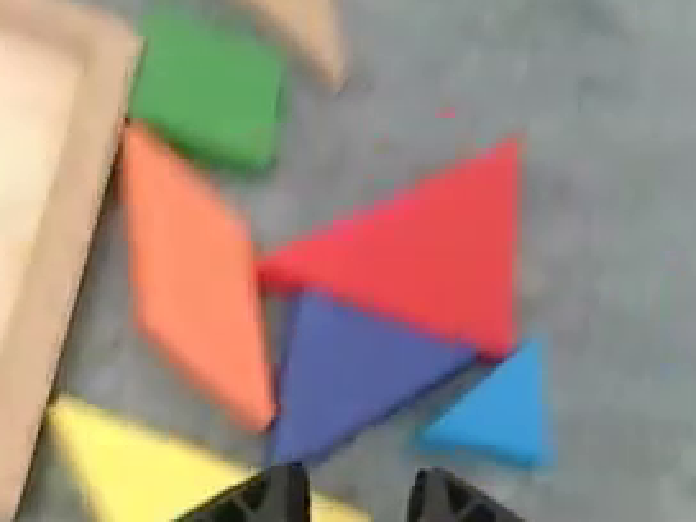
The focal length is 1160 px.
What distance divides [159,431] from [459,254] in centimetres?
9.0

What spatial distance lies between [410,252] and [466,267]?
0.051ft

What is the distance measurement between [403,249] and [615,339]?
6.2cm

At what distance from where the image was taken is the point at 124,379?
0.765 feet

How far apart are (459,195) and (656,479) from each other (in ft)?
0.276

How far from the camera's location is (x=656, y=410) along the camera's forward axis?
0.950 feet

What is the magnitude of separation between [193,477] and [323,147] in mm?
91

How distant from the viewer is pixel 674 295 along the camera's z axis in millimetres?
311

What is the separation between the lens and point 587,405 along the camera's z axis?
281 mm

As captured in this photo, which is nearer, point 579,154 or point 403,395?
point 403,395

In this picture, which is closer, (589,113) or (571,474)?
(571,474)

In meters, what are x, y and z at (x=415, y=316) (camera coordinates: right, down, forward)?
(0.016, 0.013, 0.268)

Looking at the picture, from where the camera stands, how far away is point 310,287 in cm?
26.0

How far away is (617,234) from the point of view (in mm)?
312

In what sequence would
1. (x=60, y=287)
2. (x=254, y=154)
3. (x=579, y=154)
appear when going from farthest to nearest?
1. (x=579, y=154)
2. (x=254, y=154)
3. (x=60, y=287)

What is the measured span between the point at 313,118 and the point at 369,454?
8.5 cm

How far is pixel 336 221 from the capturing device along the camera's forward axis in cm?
27.4

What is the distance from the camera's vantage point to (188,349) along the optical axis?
0.790 feet

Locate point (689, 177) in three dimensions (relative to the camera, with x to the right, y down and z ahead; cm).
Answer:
(9.9, -2.4, 33.7)

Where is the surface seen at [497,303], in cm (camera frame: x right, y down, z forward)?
(3.6, 1.0, 28.2)

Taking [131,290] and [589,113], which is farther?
[589,113]

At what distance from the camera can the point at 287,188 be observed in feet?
0.891

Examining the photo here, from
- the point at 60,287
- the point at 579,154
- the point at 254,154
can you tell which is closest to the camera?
the point at 60,287
